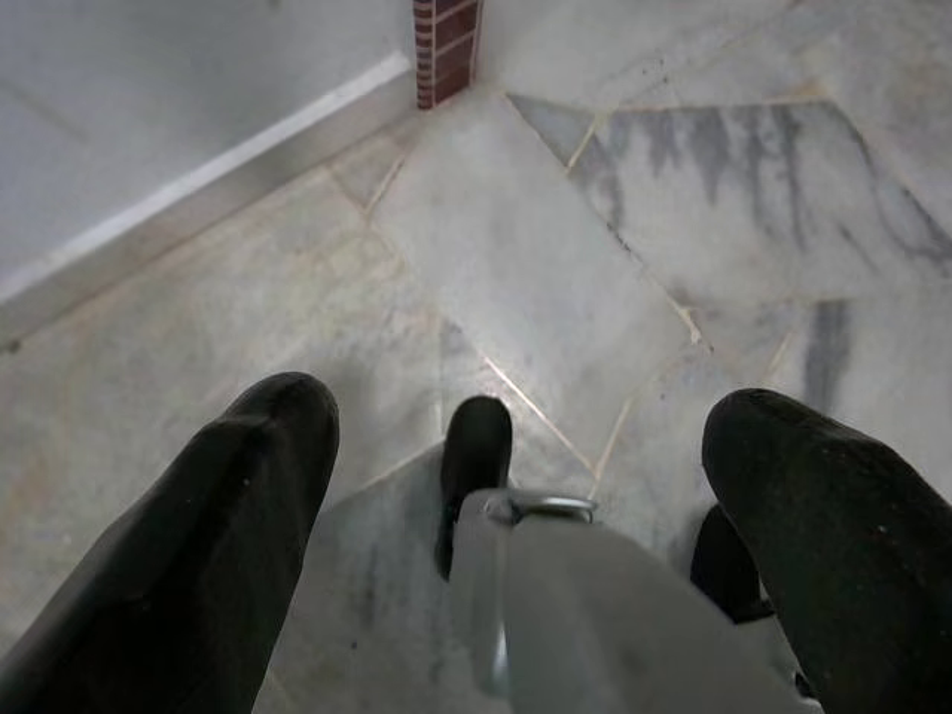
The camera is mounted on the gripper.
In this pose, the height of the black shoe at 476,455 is 5.2 centimetres.
